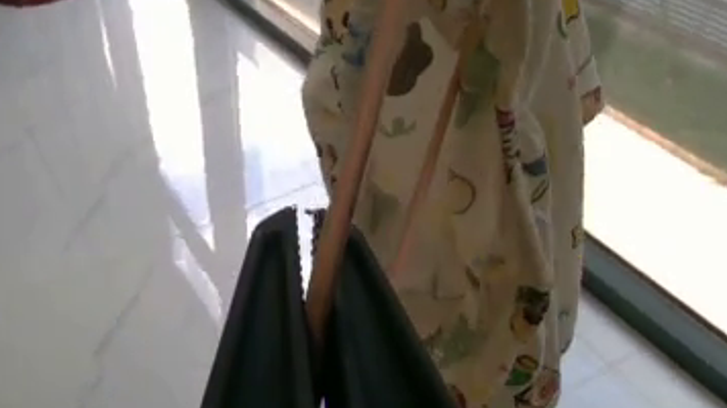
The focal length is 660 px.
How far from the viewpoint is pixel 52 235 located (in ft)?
4.84

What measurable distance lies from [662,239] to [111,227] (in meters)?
1.19

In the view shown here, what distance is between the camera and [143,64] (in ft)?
6.83

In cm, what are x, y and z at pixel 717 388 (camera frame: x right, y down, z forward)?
(64.2, 34.3, 132.3)

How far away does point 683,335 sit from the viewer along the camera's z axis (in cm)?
137.8

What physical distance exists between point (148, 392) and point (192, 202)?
539mm

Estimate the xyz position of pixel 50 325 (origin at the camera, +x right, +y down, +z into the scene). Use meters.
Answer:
(-0.646, 0.250, 1.280)

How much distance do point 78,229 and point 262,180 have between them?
0.47 metres

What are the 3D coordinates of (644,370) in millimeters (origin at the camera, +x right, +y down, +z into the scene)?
(531, 323, 1364)

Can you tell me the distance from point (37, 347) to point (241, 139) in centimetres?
80.9

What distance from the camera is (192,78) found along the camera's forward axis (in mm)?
2039

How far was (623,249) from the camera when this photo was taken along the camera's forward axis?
1.52 m

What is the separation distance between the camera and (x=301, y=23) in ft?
7.46

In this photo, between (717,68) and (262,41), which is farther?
(262,41)

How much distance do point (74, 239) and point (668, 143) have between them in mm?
1251

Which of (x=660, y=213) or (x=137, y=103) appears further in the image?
(x=137, y=103)

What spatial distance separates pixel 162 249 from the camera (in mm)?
1476

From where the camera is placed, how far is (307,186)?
168.0 centimetres

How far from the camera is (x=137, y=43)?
2.17m

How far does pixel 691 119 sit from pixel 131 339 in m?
1.12

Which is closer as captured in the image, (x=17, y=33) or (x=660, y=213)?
(x=660, y=213)
